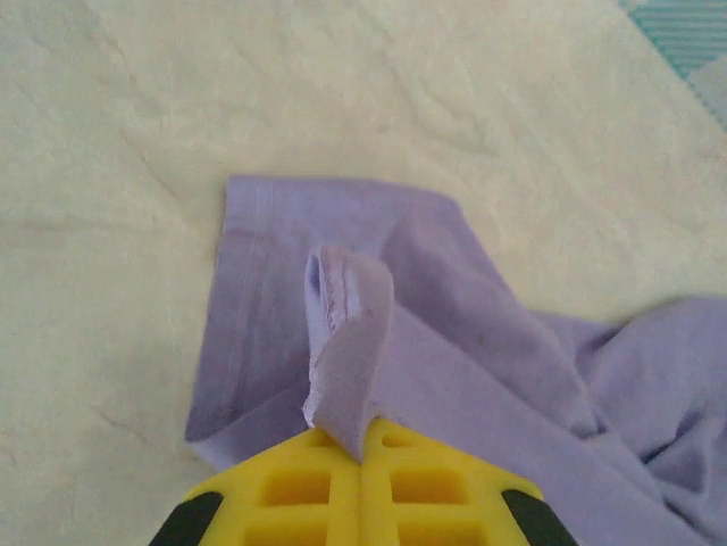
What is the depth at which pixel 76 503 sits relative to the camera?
0.172 metres

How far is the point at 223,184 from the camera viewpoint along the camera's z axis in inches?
8.64

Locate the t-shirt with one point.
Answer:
(345,341)

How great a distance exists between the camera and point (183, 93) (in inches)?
8.64

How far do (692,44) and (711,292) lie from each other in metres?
0.239

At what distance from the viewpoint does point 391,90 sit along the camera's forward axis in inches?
10.76

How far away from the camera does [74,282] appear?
18.5 cm

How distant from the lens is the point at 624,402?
0.930ft

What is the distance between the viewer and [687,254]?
0.374 metres

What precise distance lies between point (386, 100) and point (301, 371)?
6.62 inches

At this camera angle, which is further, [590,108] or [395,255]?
[590,108]

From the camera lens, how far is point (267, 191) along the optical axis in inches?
8.89

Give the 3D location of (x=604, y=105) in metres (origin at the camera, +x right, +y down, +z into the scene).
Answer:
(0.204, -0.139, 0.364)

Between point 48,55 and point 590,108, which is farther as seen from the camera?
point 590,108

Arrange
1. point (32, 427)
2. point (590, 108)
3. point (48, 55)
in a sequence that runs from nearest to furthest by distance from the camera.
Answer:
point (32, 427) → point (48, 55) → point (590, 108)

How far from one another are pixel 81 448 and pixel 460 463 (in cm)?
16.9

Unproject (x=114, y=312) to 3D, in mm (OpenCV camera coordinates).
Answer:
(-104, 16, 189)

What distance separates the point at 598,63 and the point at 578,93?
0.047m
